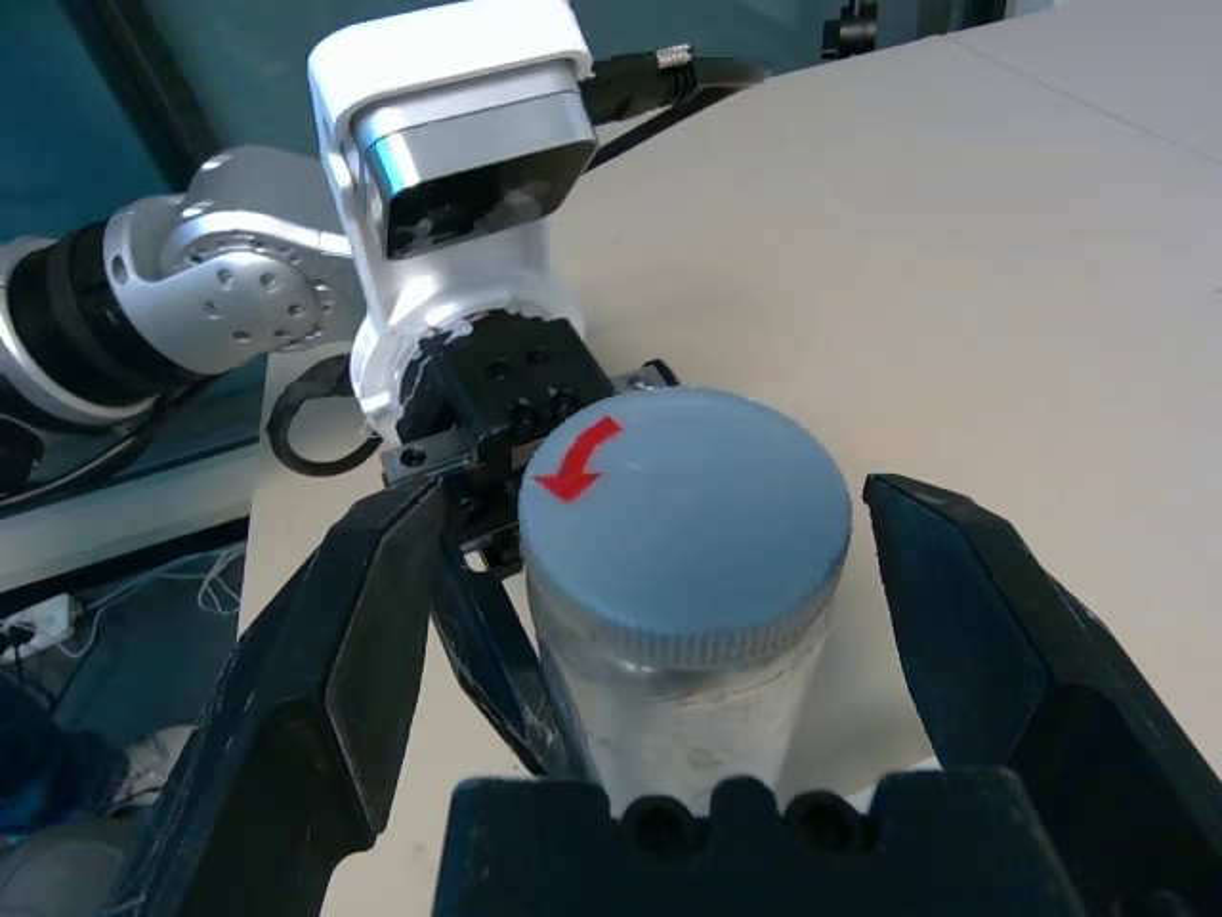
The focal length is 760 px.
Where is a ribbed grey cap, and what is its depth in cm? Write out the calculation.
Location: (697, 554)
Opposite edges: (522, 528), (850, 528)
Span in pixels = 850 - 522 = 328 px
Actual span ≈ 5.1 cm
Distance from the camera = focal length * actual span / span in pixels = 760 * 5.1 / 328 = 11.8 cm
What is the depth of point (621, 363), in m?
0.412
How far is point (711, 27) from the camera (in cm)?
119.4
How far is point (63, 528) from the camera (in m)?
1.204
